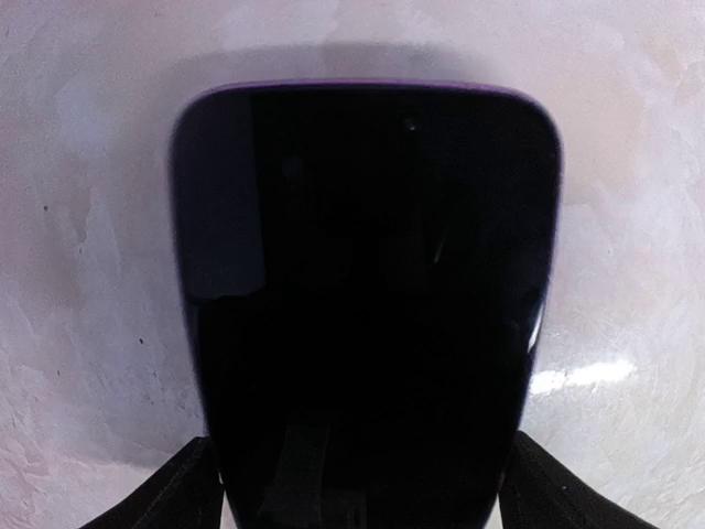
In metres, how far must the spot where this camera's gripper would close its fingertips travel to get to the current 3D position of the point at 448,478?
0.024

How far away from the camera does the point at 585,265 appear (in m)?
0.084

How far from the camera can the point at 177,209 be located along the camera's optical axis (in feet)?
0.245

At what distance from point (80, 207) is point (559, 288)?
0.394ft

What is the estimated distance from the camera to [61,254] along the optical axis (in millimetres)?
83

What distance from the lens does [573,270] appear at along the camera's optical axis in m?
0.084

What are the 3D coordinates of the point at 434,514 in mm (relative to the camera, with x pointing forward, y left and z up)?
(89, -22, -67)

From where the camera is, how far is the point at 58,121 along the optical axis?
0.076 metres

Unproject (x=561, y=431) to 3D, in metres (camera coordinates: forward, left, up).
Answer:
(0.095, -0.060, -0.048)

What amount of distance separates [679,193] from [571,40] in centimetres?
5.1

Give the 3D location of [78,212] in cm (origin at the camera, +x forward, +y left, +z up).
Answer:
(8.1, 7.0, 1.3)

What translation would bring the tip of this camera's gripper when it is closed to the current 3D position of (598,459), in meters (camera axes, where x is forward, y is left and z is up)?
(0.004, -0.078, -0.012)

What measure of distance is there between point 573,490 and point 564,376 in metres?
0.036

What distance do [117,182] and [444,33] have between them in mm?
82

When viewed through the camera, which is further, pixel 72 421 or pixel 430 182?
pixel 72 421

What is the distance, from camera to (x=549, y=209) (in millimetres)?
73

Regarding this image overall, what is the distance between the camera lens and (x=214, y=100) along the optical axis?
0.223ft

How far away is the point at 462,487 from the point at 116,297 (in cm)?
10.1

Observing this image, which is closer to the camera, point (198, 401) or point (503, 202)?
point (503, 202)

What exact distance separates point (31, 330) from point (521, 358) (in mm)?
135

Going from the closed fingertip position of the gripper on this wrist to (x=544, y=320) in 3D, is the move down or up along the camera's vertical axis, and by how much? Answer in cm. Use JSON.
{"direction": "up", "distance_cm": 3.7}

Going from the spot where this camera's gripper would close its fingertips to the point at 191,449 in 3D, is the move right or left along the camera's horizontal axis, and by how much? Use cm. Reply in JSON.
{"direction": "left", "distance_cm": 4.2}

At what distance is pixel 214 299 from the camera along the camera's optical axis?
0.254 ft

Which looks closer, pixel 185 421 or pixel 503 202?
pixel 503 202

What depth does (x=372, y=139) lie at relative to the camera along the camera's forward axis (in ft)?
0.226
